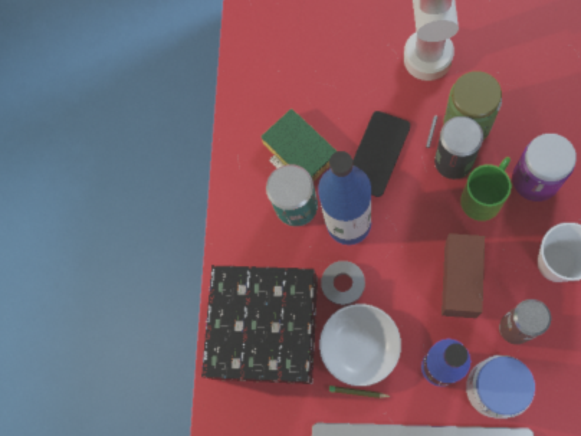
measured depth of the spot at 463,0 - 1297 mm
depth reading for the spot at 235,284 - 1119 mm
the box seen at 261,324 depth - 1098 mm
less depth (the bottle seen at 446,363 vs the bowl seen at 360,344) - the bottle
